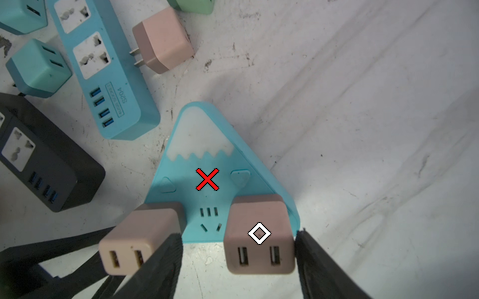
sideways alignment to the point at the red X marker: 2.2 cm to the left
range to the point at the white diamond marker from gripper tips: 1.4 cm
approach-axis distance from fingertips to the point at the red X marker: 5.0 cm
